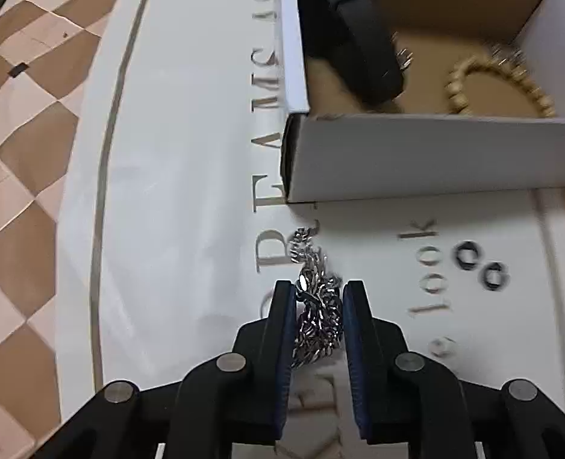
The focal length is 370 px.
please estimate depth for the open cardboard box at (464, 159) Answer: around 12.7 cm
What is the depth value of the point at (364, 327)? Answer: around 9.0 cm
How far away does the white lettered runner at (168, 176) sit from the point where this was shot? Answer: around 16.6 cm
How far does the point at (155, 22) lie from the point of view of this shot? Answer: around 19.6 cm
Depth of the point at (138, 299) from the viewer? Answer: around 15.0 cm
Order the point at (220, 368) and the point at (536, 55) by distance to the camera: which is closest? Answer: the point at (220, 368)
